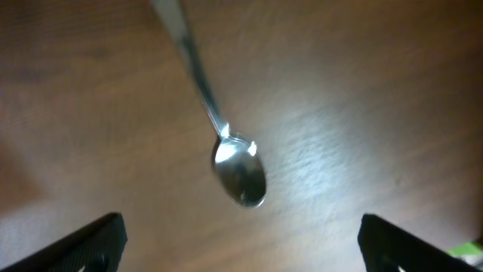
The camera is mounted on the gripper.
### How far must the arm move sideways so the gripper is aligned with the metal handle? A rough figure will do.
From here, 0.04 metres to the left.

### Where is the metal handle vertically relative to where my hand is pointing, in the wrist camera image? A rough figure will do.
Just 0.07 metres up.

### In this image, how far are the gripper's fingertips from the spoon? A rough figure will do.
That's about 0.12 metres.

